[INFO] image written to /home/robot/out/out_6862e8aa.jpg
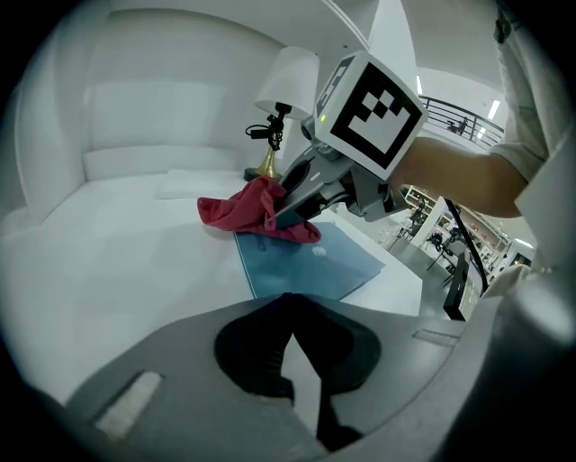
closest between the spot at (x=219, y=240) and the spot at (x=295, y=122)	the spot at (x=219, y=240)
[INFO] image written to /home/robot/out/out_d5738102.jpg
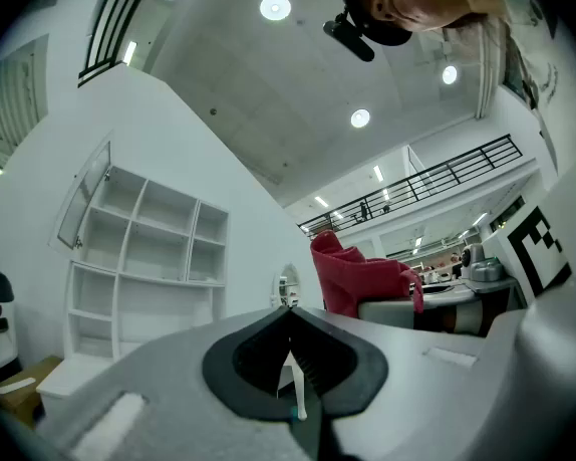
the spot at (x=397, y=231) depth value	348.5 centimetres
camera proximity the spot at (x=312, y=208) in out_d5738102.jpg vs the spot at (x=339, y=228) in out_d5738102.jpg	the spot at (x=339, y=228) in out_d5738102.jpg
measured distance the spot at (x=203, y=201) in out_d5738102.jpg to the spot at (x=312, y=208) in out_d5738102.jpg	532.0 centimetres
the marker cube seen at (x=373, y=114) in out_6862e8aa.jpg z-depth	5.8 centimetres
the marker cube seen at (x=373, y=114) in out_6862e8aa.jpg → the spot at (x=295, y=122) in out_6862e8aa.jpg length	50.5 centimetres
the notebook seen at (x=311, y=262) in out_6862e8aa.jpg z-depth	16.6 centimetres
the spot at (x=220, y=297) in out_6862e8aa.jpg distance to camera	10.2 centimetres
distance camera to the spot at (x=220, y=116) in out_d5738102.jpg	341.1 centimetres
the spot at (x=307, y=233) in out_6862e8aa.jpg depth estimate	18.2 centimetres
